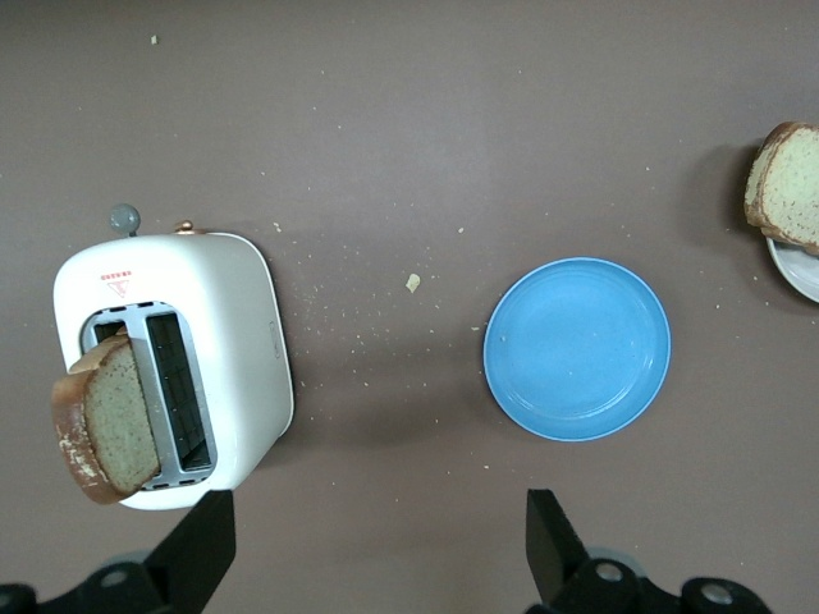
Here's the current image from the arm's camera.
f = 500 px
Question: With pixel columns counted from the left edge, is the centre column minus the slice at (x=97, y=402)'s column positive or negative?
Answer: positive

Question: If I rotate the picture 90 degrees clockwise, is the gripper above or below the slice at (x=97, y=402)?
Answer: below

